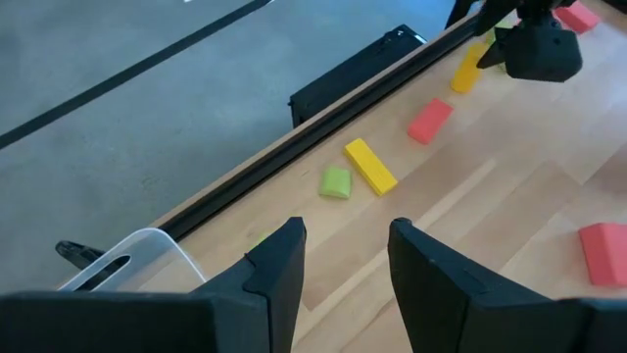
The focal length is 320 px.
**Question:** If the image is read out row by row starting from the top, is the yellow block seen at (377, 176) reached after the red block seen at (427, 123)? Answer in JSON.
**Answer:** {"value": "yes"}

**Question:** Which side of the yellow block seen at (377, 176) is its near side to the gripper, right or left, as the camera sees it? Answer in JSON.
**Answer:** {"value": "left"}

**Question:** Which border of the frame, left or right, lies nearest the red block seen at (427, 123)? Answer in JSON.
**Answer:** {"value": "right"}

